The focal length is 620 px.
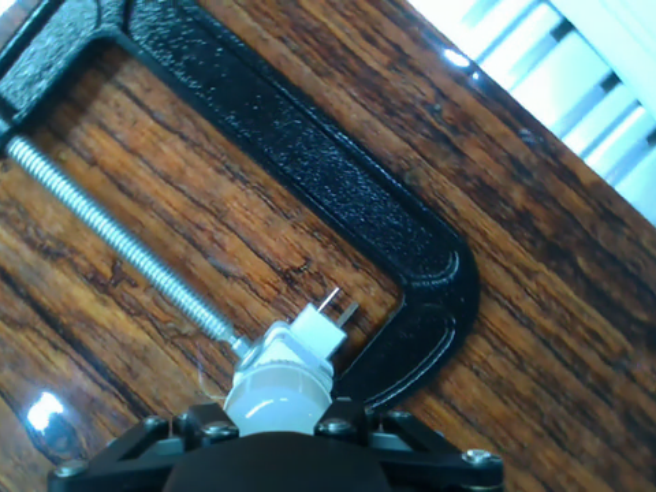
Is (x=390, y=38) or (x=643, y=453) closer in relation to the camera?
(x=390, y=38)

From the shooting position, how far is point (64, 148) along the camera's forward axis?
34.6 centimetres

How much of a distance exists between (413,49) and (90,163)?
0.634 feet

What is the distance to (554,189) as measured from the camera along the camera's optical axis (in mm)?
355

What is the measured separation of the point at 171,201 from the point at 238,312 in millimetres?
75

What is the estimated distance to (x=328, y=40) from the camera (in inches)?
13.56

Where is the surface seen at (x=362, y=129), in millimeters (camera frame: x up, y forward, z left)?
(66, 349, -20)

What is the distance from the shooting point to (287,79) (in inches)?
13.27

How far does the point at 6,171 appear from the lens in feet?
1.14

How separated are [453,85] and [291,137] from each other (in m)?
0.10

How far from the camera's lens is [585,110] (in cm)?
35.4

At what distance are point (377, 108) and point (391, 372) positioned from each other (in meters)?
0.15

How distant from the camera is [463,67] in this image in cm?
34.8

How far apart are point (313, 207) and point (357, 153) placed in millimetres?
38

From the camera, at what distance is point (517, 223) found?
356 mm

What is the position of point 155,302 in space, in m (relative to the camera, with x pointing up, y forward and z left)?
(-0.033, 0.355, 0.101)

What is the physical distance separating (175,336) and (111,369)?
43 millimetres

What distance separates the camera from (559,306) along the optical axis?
360mm

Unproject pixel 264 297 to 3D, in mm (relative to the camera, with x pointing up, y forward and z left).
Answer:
(-30, 356, 37)

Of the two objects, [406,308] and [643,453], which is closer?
[406,308]
